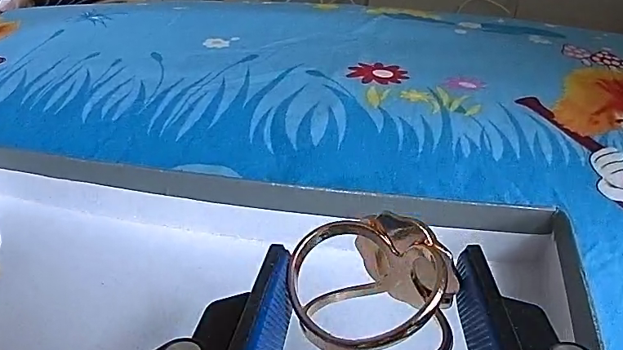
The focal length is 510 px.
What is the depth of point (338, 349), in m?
0.12
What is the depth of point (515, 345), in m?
0.08
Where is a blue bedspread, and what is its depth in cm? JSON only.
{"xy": [293, 94], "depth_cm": 31.0}
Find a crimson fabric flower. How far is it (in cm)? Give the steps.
Pixel: (370, 72)
Edges: (346, 73), (407, 73)
Apparent size = 407 - 346 = 61 px
Actual size: about 4.2 cm
Depth = focal length * actual size / apparent size = 510 * 4.2 / 61 = 35.1 cm
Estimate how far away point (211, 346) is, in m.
0.08
